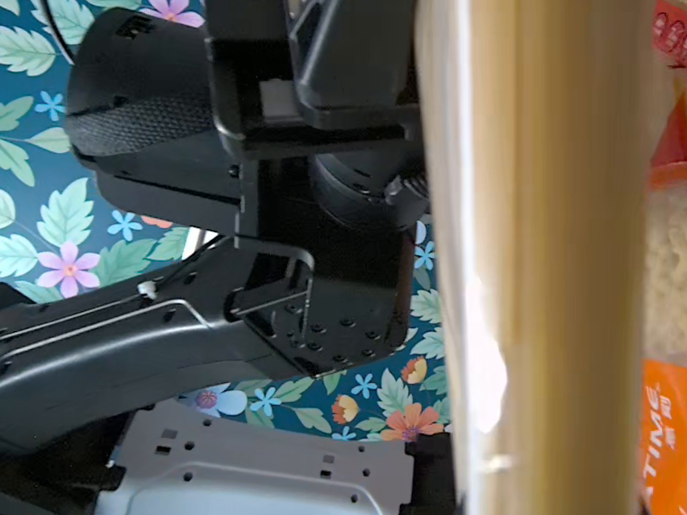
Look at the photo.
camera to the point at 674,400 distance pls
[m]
around 0.274 m
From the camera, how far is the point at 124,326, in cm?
around 31.2 cm
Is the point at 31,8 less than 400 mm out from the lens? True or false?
false
